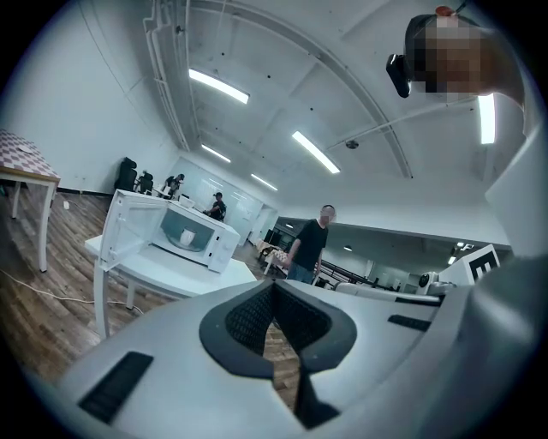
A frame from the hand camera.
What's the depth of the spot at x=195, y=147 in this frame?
4.82 metres
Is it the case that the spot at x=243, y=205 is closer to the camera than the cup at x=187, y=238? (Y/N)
N
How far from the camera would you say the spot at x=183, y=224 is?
0.74 metres
